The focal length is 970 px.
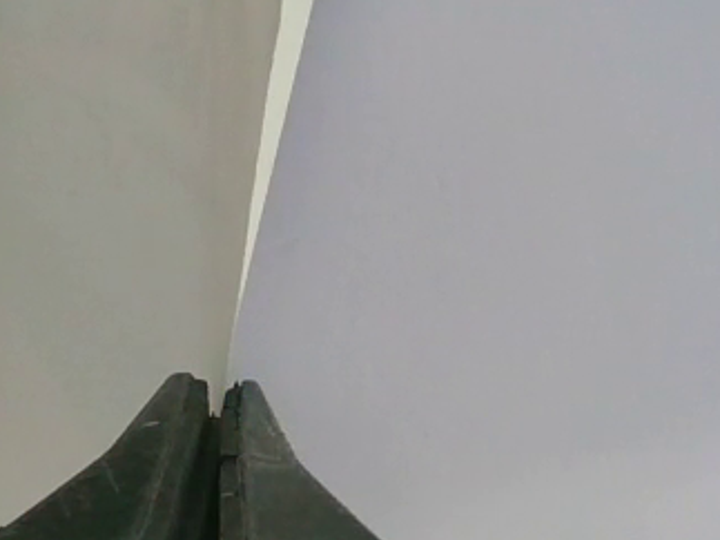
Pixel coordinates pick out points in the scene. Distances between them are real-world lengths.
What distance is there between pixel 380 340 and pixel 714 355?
28.3cm

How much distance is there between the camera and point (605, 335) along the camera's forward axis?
851 millimetres

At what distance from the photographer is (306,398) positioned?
36.67 inches

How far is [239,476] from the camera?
0.100 m

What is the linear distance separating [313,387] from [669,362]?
31.8cm

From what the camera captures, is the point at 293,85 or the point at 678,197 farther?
the point at 293,85

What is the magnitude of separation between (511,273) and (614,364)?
0.116 m

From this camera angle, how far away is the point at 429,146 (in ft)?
2.875

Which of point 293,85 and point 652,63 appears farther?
point 293,85

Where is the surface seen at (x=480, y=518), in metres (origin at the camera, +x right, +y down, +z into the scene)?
(0.108, 0.228, 0.897)

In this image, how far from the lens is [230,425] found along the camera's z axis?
11.9 cm

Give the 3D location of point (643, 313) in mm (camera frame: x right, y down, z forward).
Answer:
(235, 37, 841)

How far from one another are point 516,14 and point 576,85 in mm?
80

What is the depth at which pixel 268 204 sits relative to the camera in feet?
3.023

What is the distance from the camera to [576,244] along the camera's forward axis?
850 millimetres

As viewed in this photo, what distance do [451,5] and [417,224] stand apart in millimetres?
193

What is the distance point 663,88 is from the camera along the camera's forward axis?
2.689 ft

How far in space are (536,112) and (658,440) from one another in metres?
0.297

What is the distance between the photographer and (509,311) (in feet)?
2.858

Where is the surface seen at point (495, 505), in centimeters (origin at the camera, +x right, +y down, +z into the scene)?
(12.1, 21.4, 89.1)
